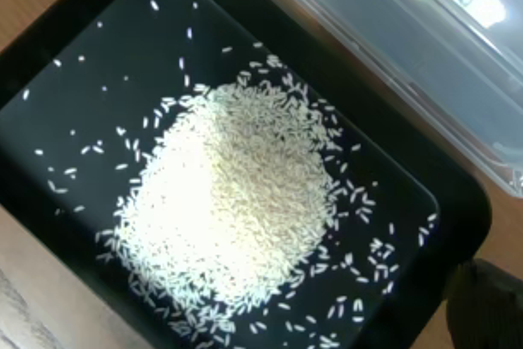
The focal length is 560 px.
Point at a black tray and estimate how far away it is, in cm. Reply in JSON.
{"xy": [96, 94], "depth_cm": 34.1}
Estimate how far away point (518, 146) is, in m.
0.328
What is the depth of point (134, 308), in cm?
31.6
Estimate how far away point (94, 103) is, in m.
0.339
